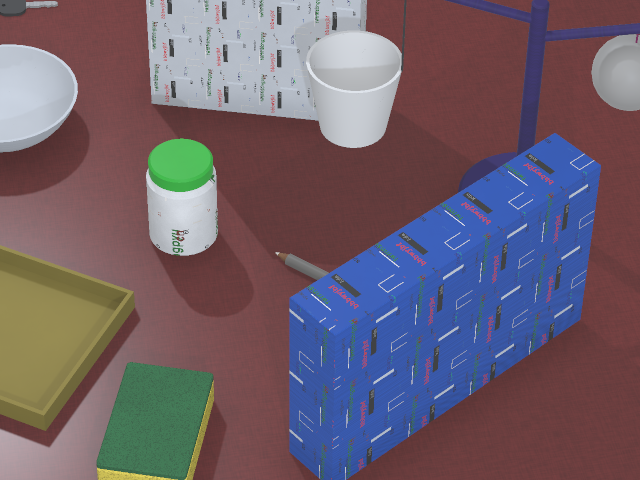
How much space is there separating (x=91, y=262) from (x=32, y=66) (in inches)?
9.88

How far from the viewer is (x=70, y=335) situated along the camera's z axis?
1940 mm

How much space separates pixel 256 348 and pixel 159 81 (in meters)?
0.334

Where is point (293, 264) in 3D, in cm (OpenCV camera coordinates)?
(-2.4, 2.2, 199.8)

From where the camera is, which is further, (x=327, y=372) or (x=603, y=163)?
(x=603, y=163)

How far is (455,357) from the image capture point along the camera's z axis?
1.844 m

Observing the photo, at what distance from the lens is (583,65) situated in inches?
87.02

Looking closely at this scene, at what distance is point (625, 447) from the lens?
186.0cm

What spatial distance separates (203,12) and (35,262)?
0.287 m

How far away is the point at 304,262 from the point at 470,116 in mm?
264

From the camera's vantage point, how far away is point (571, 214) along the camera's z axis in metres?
1.845

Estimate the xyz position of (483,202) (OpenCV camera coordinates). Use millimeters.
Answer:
(132, -30, 1800)

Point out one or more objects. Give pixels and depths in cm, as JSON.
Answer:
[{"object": "cup", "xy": [354, 85], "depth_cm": 203.6}, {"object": "box", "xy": [439, 308], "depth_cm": 178.1}]

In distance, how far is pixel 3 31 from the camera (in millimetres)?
2238

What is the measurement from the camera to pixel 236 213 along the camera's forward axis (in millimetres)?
2055

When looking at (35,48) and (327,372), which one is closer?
(327,372)

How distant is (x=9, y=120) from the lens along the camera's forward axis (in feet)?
7.010

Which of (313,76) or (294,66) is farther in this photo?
(294,66)
